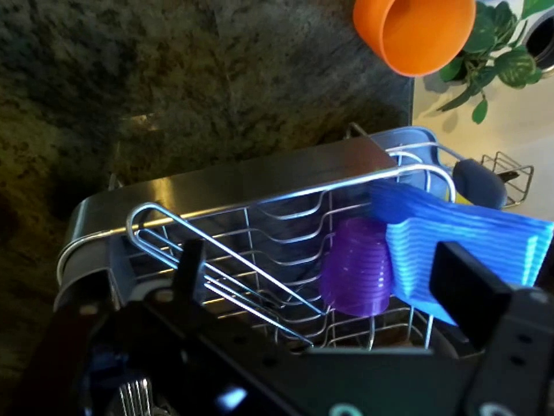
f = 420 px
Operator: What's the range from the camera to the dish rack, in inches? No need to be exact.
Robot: Roughly 14 inches
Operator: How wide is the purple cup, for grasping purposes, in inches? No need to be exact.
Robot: Roughly 3 inches
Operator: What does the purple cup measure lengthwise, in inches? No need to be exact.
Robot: Roughly 4 inches
